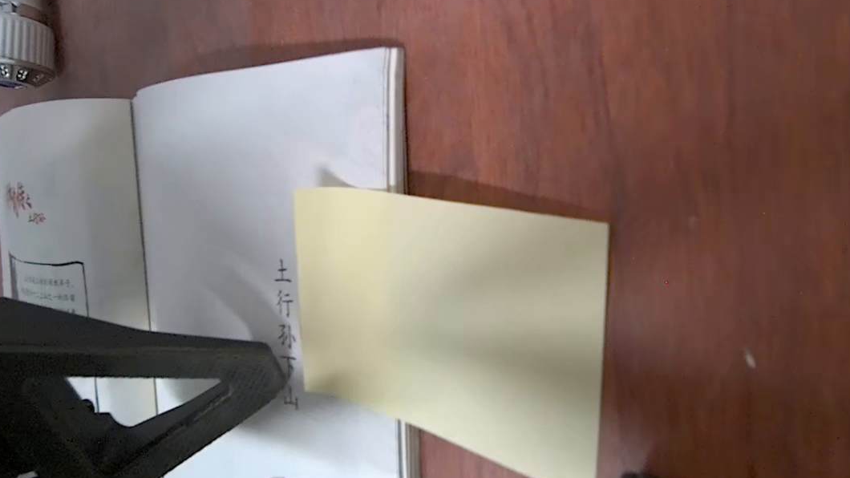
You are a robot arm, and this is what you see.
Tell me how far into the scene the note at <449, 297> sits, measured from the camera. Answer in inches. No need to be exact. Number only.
5
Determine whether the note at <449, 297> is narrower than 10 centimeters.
yes
